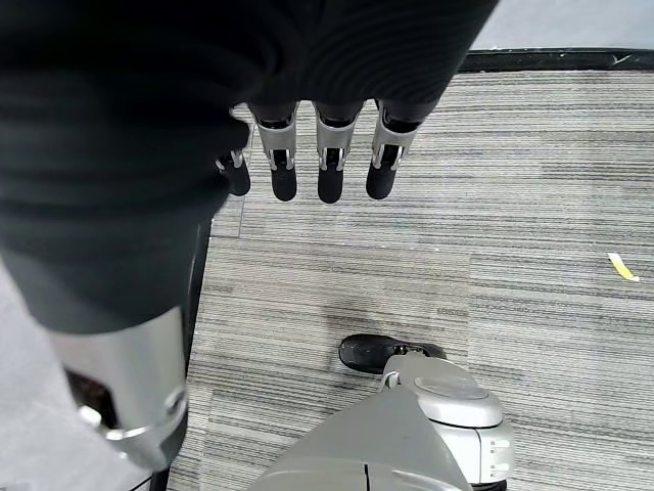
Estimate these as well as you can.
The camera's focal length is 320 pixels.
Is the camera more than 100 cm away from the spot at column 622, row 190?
No.
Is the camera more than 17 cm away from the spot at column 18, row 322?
Yes.
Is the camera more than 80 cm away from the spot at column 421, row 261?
No.
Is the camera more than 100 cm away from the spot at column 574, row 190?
No.
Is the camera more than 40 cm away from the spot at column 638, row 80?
Yes.
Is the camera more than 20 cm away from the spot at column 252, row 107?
No.
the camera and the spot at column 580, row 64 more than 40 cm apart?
Yes.
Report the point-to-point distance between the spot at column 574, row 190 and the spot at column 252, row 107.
About 74.0 cm.
